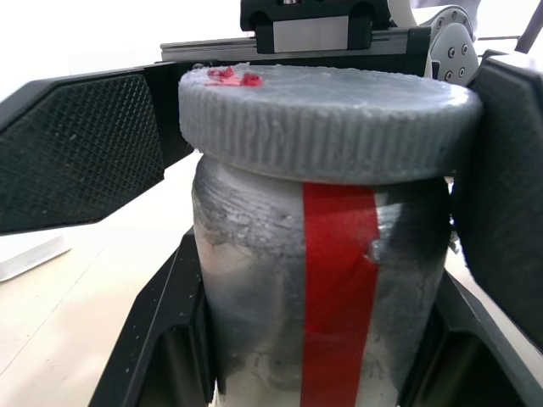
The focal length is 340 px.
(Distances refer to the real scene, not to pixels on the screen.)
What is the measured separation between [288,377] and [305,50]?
72 mm

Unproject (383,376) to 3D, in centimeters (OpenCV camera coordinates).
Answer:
(2.1, 3.2, 6.1)

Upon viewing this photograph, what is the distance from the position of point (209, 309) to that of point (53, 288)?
33.5 centimetres

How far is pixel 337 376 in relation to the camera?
60 mm

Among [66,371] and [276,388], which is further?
[66,371]

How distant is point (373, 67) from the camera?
79 millimetres

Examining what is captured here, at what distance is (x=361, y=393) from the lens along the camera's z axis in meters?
0.062

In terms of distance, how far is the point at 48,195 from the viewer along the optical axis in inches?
2.22

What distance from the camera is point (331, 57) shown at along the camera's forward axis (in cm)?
8.0

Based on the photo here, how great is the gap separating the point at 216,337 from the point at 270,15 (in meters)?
0.073

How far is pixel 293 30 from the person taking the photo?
79 mm

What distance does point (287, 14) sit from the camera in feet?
0.256

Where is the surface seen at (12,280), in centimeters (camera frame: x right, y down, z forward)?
(-26.2, 7.7, 33.3)

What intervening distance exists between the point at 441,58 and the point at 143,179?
0.180 meters

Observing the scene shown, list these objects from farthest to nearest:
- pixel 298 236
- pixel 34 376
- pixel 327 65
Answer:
pixel 34 376 > pixel 327 65 > pixel 298 236

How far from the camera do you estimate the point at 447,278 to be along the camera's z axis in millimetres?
67

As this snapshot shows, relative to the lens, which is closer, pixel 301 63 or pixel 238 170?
pixel 238 170
